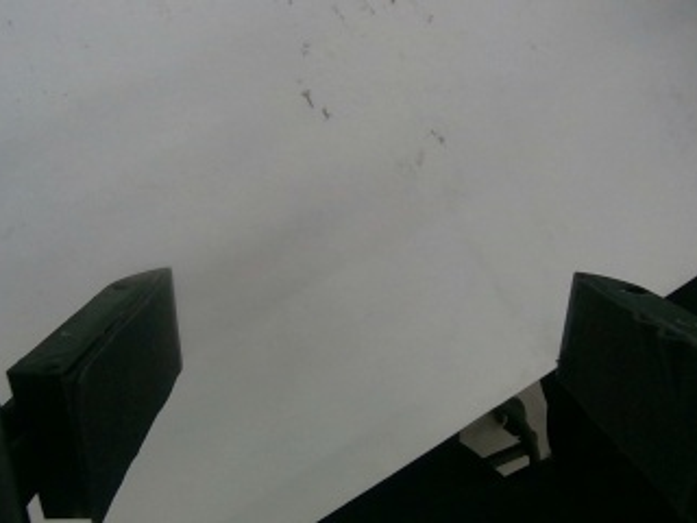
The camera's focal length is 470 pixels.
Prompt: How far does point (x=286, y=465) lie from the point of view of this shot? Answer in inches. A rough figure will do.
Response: approximately 8 inches

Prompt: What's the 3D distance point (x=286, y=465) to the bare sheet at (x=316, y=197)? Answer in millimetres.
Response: approximately 116 millimetres

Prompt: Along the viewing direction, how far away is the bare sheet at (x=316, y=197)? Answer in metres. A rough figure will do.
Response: approximately 0.20 metres

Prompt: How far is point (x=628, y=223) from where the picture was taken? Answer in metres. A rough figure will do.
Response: approximately 0.24 metres

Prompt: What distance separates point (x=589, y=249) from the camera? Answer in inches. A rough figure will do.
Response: approximately 9 inches

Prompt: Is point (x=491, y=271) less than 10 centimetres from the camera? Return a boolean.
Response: false

